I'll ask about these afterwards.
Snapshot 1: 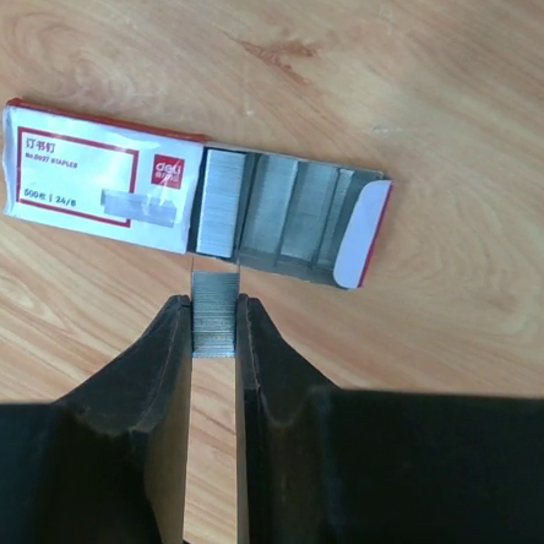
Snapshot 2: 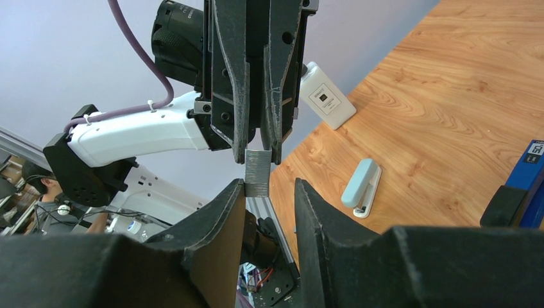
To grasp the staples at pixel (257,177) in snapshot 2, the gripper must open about 12 mm.
